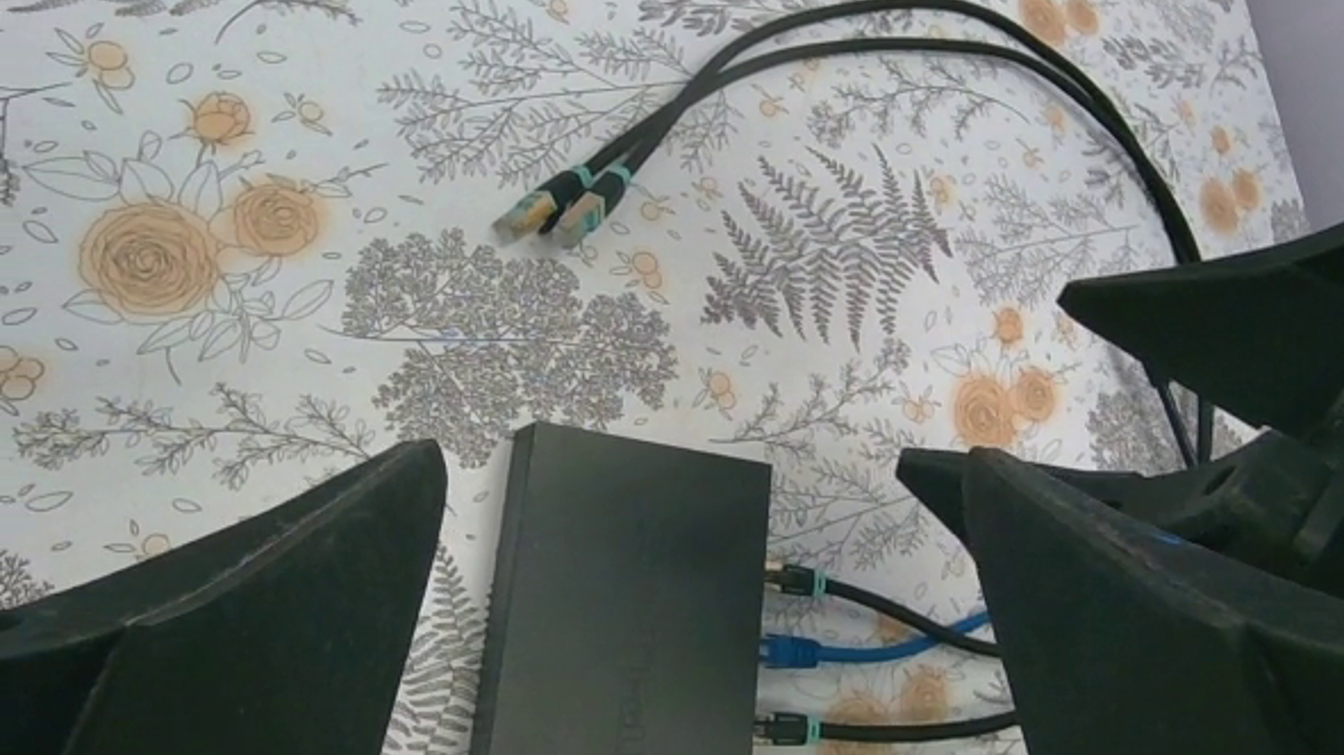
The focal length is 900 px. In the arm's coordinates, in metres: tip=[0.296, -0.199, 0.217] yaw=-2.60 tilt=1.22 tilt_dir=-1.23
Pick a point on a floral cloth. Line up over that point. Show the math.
Floral cloth: at (305, 35)
Where the gripper would land: (428, 549)
Gap right in the image ≈ -0.065 m
Gap up in the image ≈ 0.183 m
Image right, in the arm's axes = (cos(yaw), sin(yaw)) = (cos(-2.60), sin(-2.60)) = (-0.857, -0.516)
Image up, in the arm's axes = (-sin(yaw), cos(yaw)) = (0.516, -0.857)
Move = gap right * image right + gap up * image up = -0.065 * (-0.857, -0.516) + 0.183 * (0.516, -0.857) = (0.150, -0.123) m
Goal = tip + move = (0.296, -0.199) + (0.150, -0.123) = (0.446, -0.322) m
Distance to move = sqrt(0.150^2 + (-0.123)^2) = 0.194 m
Lined up already (within 0.02 m)? 0.194 >= 0.02, so no
